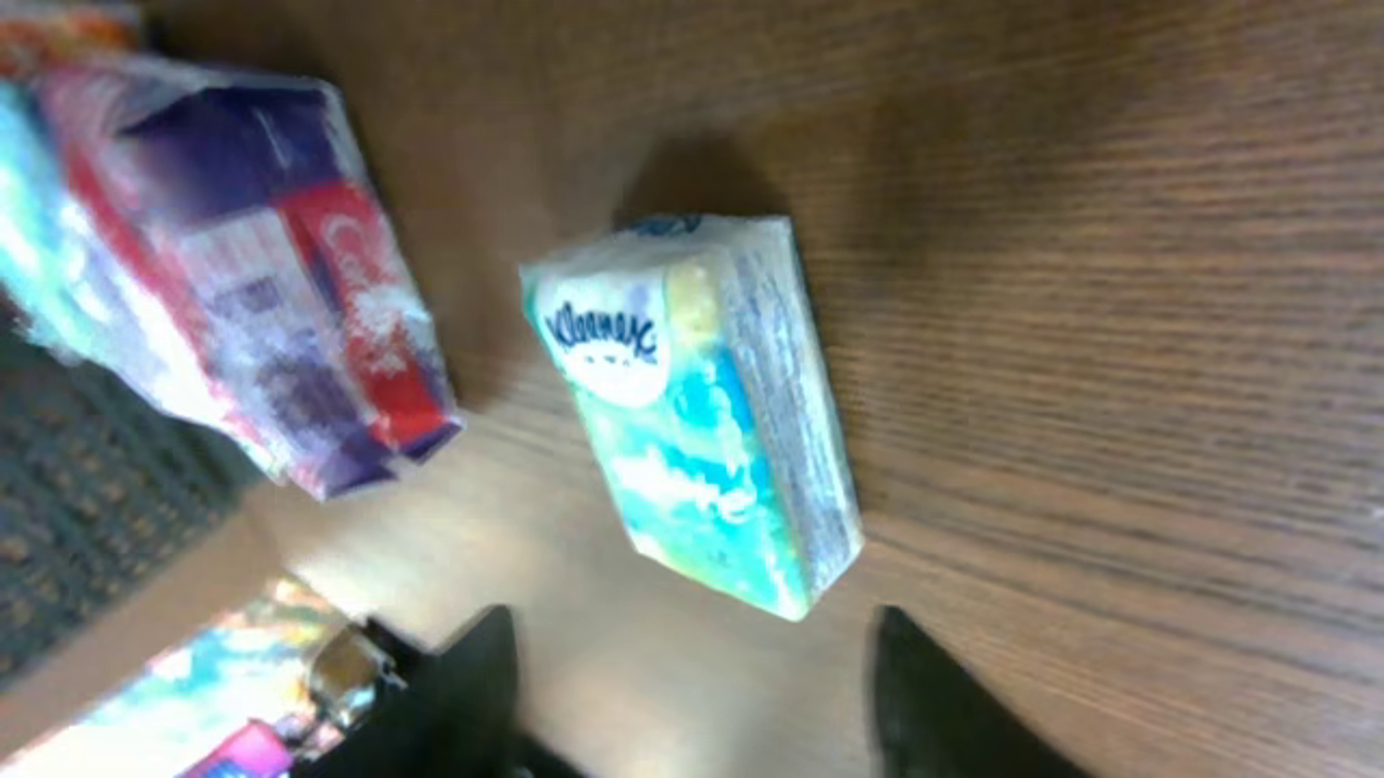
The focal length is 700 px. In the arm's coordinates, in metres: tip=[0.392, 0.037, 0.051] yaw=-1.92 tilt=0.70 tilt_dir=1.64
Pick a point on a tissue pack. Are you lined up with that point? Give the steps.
Tissue pack: pixel (693, 411)
Spot straight below the gripper: (881, 412)
Offset right in the picture ≈ -0.024 m
Offset up in the picture ≈ 0.007 m
Picture right, in the arm's axes = (cos(yaw), sin(yaw)) = (cos(-1.92), sin(-1.92)) = (-0.342, -0.940)
Picture up, in the arm's axes = (-sin(yaw), cos(yaw)) = (0.940, -0.342)
Move = offset right · picture right + offset up · picture up = -0.024 · (-0.342, -0.940) + 0.007 · (0.940, -0.342) = (0.015, 0.020) m
Goal = tip + move = (0.392, 0.037) + (0.015, 0.020) = (0.407, 0.057) m
Distance to move = √(0.015² + 0.020²) = 0.025 m
Lined up (within 0.02 m)? 0.025 ≥ 0.02, so no
